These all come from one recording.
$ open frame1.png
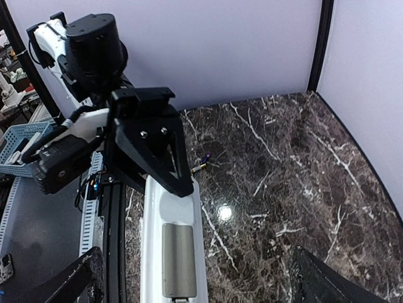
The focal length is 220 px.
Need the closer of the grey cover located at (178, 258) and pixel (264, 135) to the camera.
the grey cover located at (178, 258)
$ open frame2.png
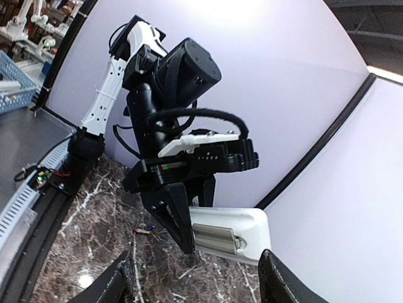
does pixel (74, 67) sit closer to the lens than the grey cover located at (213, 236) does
no
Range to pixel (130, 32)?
0.422 meters
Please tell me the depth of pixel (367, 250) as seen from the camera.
0.464 meters
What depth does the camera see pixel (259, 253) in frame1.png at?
0.411 meters
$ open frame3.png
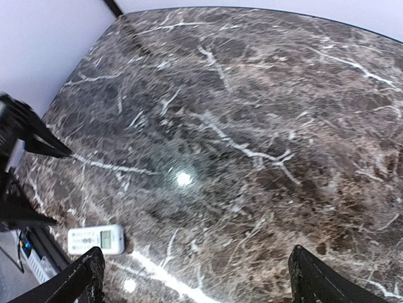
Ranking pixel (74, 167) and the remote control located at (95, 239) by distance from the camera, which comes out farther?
pixel (74, 167)
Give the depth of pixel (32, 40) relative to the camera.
0.505 meters
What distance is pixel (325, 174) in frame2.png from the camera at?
0.768 meters
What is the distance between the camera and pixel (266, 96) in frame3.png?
0.344 meters
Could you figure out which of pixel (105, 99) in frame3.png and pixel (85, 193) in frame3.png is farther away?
pixel (105, 99) in frame3.png
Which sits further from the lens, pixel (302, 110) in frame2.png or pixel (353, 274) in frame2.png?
pixel (302, 110) in frame2.png
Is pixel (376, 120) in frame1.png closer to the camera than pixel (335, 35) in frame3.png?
no
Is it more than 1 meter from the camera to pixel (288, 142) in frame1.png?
no
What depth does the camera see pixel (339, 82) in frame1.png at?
0.613 meters
